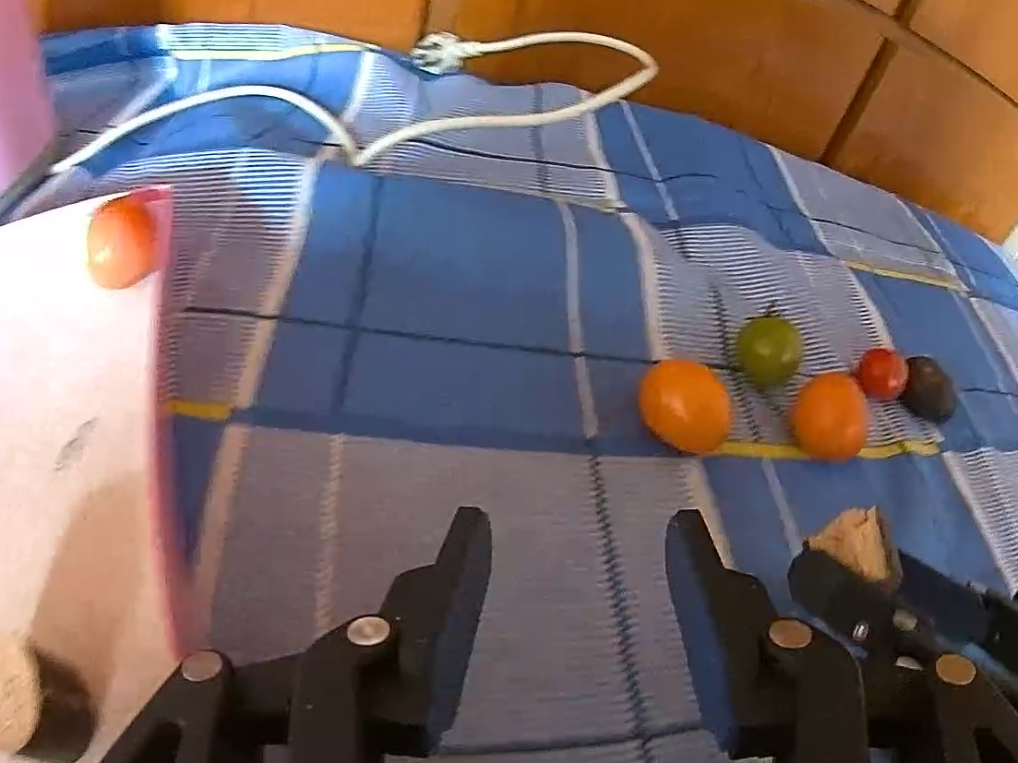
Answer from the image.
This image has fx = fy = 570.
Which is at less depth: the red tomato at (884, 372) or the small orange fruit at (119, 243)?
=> The small orange fruit is nearer the lens.
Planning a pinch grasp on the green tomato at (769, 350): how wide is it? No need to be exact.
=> Best guess: 3 centimetres.
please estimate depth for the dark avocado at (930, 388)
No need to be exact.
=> The camera is 27 centimetres from the dark avocado at (930, 388).
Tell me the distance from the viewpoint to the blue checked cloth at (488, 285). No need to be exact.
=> 25 centimetres from the camera.
